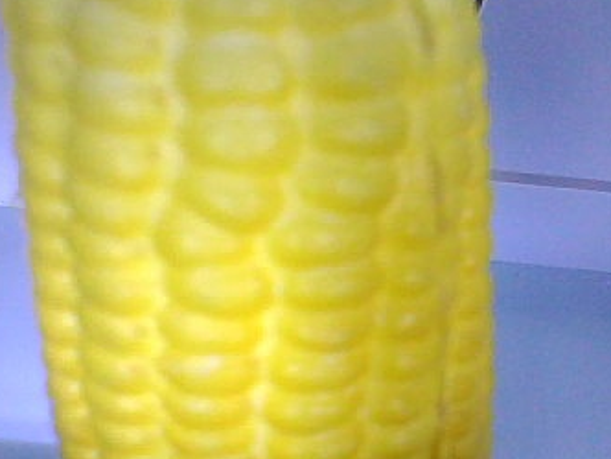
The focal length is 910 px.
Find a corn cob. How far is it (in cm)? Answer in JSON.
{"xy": [251, 89], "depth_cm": 6.9}
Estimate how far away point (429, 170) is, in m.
0.079
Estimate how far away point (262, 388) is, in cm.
7.7
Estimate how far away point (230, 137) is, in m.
0.070
